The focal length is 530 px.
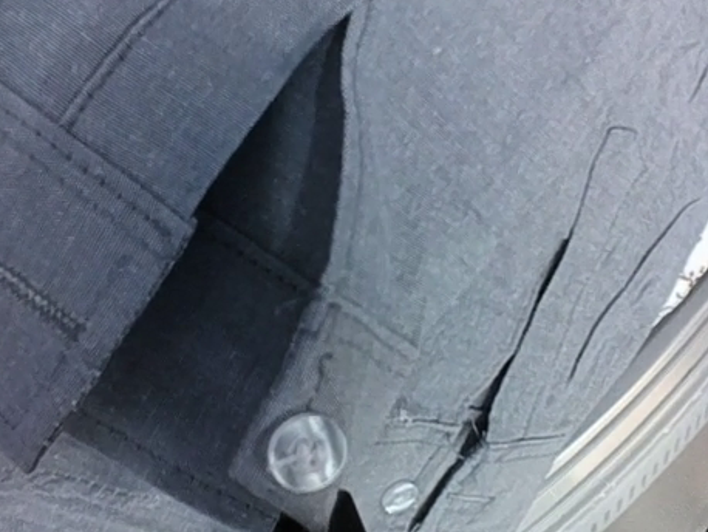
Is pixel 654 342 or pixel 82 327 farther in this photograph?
pixel 654 342

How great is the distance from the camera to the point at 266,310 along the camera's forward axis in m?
0.099

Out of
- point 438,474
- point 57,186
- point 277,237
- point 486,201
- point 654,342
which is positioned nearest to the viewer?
point 57,186

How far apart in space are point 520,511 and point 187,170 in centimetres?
17.2

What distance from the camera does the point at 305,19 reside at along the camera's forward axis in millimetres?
85

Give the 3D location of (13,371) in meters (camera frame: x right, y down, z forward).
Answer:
(-0.056, 0.018, 0.073)

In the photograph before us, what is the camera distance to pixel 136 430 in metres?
0.097

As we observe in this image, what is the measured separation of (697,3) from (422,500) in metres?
0.186

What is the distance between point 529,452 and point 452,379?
5.4 centimetres

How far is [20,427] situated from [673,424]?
0.312 m

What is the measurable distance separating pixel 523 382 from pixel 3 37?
0.156 meters

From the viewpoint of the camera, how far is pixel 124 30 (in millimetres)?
71

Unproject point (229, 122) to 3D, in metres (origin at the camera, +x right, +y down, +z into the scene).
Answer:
(-0.020, -0.023, 0.083)

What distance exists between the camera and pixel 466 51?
4.08 inches

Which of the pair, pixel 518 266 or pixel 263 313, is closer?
pixel 263 313

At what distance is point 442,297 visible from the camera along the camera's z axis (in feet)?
0.413

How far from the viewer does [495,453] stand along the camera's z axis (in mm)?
158

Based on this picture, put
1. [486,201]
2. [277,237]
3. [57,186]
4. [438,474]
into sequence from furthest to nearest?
[438,474]
[486,201]
[277,237]
[57,186]

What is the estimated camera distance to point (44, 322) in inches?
2.91

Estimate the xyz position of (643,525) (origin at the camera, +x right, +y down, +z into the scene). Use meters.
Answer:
(0.222, 0.196, 0.328)

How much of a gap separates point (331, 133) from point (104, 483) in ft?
0.318

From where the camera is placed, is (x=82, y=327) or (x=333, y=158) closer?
(x=82, y=327)

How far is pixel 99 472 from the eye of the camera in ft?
0.358
